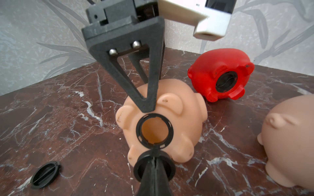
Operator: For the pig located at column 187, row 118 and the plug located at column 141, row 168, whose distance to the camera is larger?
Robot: the pig
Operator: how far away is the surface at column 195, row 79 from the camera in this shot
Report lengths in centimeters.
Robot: 24.5 cm
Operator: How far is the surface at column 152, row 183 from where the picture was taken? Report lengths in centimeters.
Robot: 6.7 cm
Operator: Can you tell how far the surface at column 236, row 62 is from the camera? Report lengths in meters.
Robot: 0.201 m
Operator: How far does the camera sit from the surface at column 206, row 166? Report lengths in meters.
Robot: 0.163 m
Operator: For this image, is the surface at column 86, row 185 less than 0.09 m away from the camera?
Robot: no
